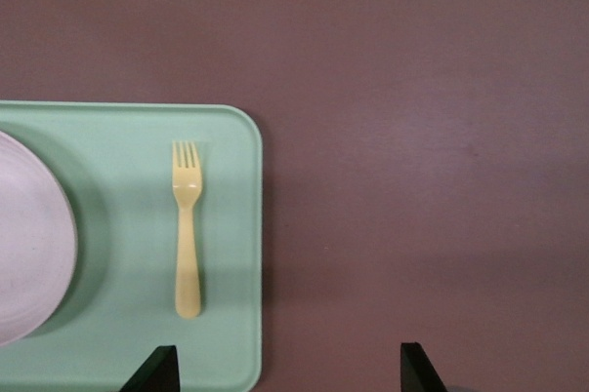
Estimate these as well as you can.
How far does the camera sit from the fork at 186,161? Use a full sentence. Looking through the camera, the fork at 186,161 is about 32.9 cm away.
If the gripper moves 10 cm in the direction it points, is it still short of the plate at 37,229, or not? yep
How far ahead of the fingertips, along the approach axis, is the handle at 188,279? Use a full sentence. Along the gripper's pointing direction, the handle at 188,279 lies ahead of the fingertips by 17.5 cm.
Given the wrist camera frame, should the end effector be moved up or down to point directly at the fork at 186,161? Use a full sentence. For the fingers to point right at the fork at 186,161, the wrist-cam view says move up.
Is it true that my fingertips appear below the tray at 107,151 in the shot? Yep.
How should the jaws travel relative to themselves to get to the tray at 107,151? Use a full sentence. Relative to the gripper's fingertips, the tray at 107,151 is positioned 16.8 cm to the left, 9.3 cm up and 17.8 cm forward.
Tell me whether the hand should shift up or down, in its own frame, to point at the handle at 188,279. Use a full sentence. To aim directly at the handle at 188,279, the end effector must shift, in its own frame, down.
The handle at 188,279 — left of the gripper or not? yep
